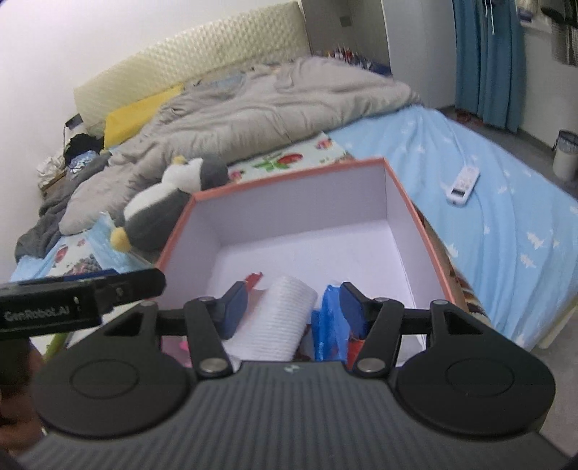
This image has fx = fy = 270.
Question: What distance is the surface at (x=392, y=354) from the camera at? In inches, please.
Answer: 2.6

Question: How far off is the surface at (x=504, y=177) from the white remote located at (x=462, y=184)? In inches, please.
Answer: 4.9

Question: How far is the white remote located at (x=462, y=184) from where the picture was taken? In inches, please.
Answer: 17.0

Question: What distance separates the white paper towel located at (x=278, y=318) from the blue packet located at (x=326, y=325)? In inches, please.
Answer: 1.9

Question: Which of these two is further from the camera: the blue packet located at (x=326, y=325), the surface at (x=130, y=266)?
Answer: surface at (x=130, y=266)

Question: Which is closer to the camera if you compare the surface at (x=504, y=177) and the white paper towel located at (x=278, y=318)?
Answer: white paper towel located at (x=278, y=318)

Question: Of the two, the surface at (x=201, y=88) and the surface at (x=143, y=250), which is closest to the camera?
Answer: surface at (x=143, y=250)

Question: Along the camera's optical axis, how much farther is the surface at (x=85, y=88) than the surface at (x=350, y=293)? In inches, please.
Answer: 49.4

